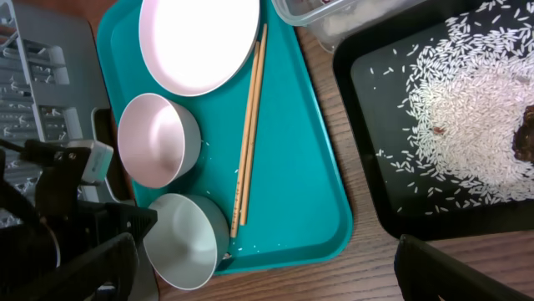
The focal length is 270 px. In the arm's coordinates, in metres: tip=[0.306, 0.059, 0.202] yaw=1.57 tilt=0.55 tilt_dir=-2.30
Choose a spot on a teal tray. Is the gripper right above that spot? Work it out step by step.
Teal tray: at (297, 230)
Where the gripper would land: (348, 168)
Gap right in the image ~ -0.055 m
Gap up in the image ~ -0.076 m
Image right, in the arm's axes = (cos(yaw), sin(yaw)) = (cos(1.57), sin(1.57)) = (0.001, 1.000)
Image up, in the arm's axes = (-sin(yaw), cos(yaw)) = (-1.000, 0.001)
Move = gap right * image right + gap up * image up = -0.055 * (0.001, 1.000) + (-0.076) * (-1.000, 0.001) = (0.076, -0.055) m
New position = tip + move = (0.306, 0.059) + (0.076, -0.055) = (0.382, 0.004) m
Length of the move = sqrt(0.076**2 + (-0.055)**2) = 0.094 m
Lined up (within 0.02 m)? 0.094 >= 0.02, so no
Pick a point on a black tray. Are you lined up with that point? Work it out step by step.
Black tray: at (501, 217)
Where the gripper would land: (348, 168)
Gap right in the image ~ 0.125 m
Gap up in the image ~ -0.031 m
Image right, in the arm's axes = (cos(yaw), sin(yaw)) = (cos(1.57), sin(1.57)) = (0.001, 1.000)
Image up, in the arm's axes = (-sin(yaw), cos(yaw)) = (-1.000, 0.001)
Move = gap right * image right + gap up * image up = 0.125 * (0.001, 1.000) + (-0.031) * (-1.000, 0.001) = (0.031, 0.125) m
New position = tip + move = (0.306, 0.059) + (0.031, 0.125) = (0.337, 0.184) m
Length of the move = sqrt(0.031**2 + 0.125**2) = 0.129 m
Lined up (within 0.02 m)? 0.129 >= 0.02, so no
